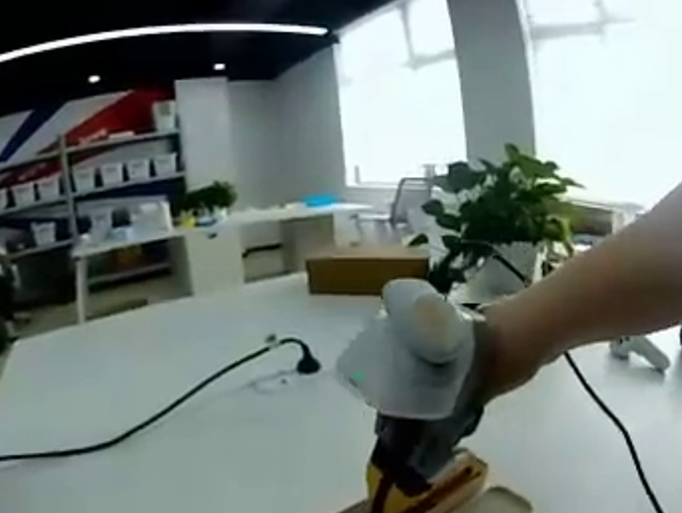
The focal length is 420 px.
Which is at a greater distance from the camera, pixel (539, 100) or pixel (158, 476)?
The more distant is pixel (539, 100).
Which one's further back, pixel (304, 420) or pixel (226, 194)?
Pixel (226, 194), I'd say.
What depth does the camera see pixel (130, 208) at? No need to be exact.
It's about 5.2 m away.
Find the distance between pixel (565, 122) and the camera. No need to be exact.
About 2.4 m.
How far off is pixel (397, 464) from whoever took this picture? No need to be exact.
Somewhere near 0.3 m.
